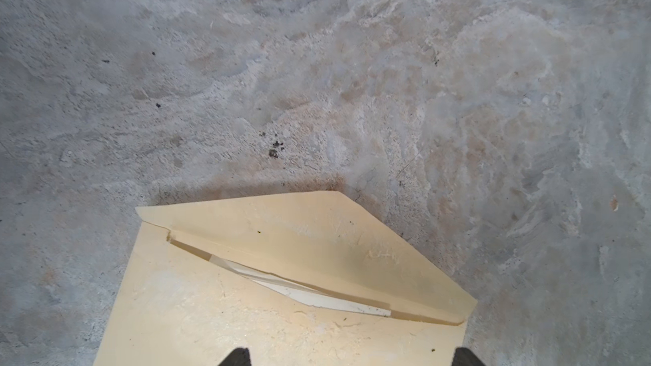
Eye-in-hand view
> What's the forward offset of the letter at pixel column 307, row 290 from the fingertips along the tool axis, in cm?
About 7.4 cm
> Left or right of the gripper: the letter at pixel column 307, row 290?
Left
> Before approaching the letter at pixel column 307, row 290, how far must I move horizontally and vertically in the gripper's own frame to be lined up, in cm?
Left by 2.3 cm, down by 3.5 cm
